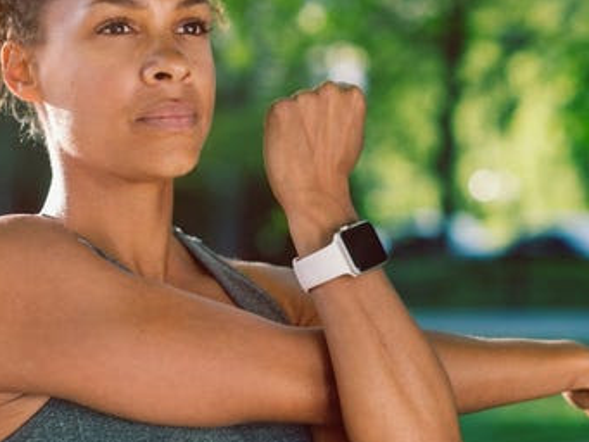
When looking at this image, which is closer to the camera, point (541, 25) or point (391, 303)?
point (391, 303)

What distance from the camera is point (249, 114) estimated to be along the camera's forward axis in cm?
2241

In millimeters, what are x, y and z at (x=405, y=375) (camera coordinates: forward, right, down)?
(1701, 128, 179)

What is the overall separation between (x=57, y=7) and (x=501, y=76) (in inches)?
838

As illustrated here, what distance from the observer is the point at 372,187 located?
3188 centimetres

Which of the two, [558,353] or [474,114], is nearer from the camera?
[558,353]

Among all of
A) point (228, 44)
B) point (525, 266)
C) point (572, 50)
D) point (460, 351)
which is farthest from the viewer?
point (525, 266)

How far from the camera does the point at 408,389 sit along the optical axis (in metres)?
1.70

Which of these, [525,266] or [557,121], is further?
[525,266]

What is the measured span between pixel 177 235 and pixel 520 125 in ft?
53.3

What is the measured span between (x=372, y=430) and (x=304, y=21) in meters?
10.8

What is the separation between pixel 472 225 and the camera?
41.4 metres

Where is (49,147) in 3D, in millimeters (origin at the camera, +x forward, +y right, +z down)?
(1941, -318, -95)

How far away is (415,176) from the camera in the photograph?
117 feet

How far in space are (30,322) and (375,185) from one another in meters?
31.7

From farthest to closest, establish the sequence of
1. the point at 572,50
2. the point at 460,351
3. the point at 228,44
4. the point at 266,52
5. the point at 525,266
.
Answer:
the point at 525,266 → the point at 266,52 → the point at 228,44 → the point at 572,50 → the point at 460,351

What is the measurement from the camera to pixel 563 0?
11644 mm

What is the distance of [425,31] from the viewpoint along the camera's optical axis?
959 inches

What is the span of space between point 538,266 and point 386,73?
21.4ft

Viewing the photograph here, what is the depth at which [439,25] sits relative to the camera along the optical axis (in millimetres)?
23019

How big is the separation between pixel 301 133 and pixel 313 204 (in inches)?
3.5

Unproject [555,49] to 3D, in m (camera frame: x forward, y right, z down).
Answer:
(10.14, 1.80, -1.19)

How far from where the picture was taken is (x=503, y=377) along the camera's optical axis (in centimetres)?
205
